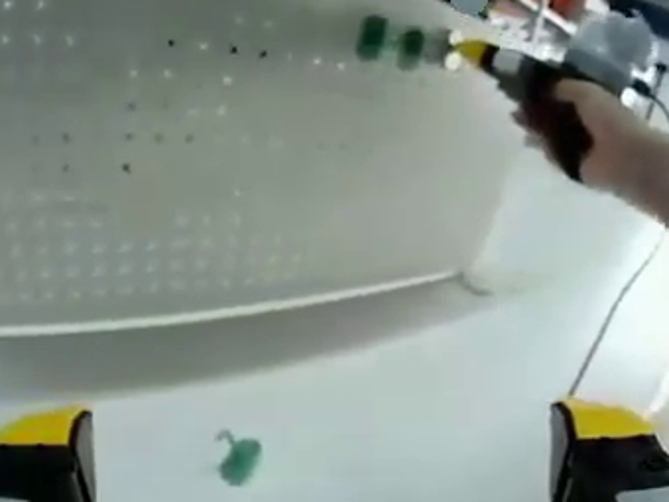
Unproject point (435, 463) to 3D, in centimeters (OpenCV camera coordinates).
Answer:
(9.6, 20.0, 35.0)

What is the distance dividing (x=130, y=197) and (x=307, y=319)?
250mm

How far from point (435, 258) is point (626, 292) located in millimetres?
543

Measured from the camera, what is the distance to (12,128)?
0.766 feet

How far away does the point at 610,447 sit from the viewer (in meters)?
0.073

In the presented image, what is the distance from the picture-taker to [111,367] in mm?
346

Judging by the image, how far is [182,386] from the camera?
357 millimetres

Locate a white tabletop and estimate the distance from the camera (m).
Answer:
(429, 445), 0.368 m

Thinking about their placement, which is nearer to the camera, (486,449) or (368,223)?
(486,449)

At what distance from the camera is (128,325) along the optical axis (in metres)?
0.393

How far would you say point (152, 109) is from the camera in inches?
11.31

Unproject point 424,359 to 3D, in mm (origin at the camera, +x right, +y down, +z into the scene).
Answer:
(105, 128, 475)

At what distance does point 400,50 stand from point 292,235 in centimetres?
21.7

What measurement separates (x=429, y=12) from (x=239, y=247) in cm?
30.3

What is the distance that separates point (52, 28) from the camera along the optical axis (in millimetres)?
211

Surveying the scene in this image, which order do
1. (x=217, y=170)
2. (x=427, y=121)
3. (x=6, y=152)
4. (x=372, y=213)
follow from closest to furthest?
(x=6, y=152)
(x=217, y=170)
(x=427, y=121)
(x=372, y=213)

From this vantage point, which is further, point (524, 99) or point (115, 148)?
point (524, 99)

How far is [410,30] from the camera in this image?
0.361 meters

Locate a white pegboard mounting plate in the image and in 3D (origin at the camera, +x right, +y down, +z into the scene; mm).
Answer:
(195, 121), at (-111, -103, 312)
